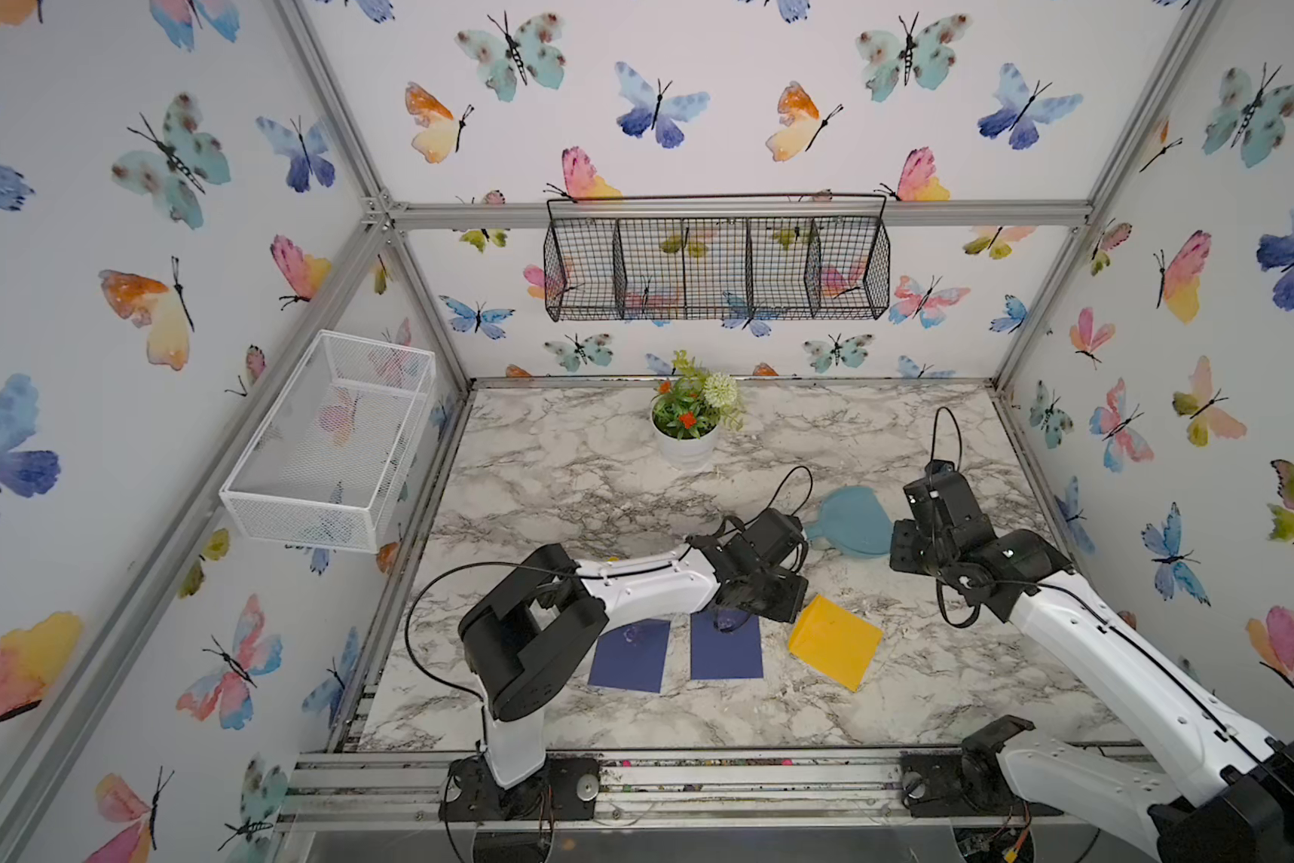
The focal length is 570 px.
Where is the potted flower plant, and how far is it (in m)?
(689, 408), 0.973 m
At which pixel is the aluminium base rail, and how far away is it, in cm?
(697, 784), 76.7 cm
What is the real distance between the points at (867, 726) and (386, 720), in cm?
68.7
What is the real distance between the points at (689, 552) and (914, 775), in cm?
46.3
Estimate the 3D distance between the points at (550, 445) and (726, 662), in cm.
54.2
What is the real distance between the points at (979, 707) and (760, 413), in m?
0.637
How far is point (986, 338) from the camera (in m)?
1.171
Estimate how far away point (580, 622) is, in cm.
46.4
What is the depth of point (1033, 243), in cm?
101.6
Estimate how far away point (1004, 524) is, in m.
1.018
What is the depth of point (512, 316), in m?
1.144
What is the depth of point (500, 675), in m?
0.470
